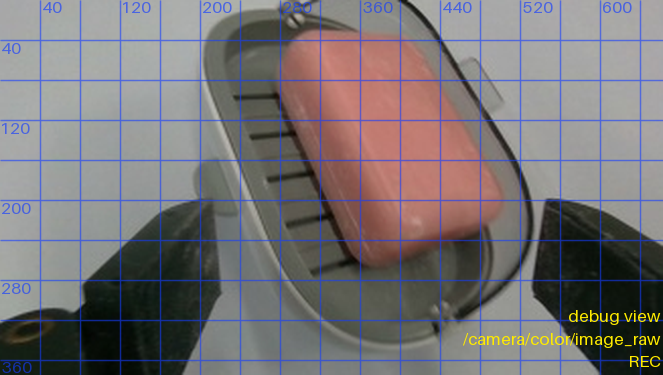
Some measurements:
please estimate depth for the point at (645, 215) 18.3 cm
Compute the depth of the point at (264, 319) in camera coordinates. 16.9 cm
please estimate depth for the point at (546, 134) 19.8 cm
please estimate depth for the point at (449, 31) 22.2 cm
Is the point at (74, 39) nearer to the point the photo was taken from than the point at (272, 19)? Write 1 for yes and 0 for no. 0
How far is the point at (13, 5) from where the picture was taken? 23.3 cm
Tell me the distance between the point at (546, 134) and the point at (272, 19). 13.0 cm
